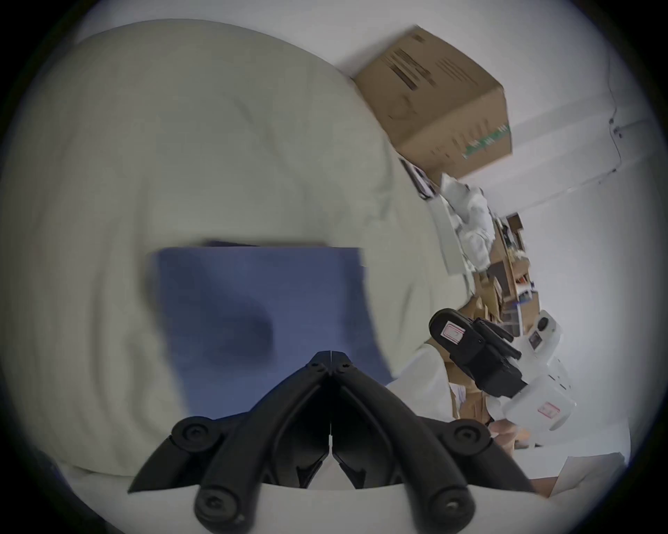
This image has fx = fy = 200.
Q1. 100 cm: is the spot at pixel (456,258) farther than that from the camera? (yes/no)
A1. No

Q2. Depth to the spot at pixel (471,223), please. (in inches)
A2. ~23.5 in

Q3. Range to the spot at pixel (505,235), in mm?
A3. ~1711 mm

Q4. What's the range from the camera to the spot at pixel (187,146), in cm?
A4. ~15.9 cm

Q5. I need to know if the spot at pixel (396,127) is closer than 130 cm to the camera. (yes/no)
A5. Yes

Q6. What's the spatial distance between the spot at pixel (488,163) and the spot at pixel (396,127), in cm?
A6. ~57.6 cm

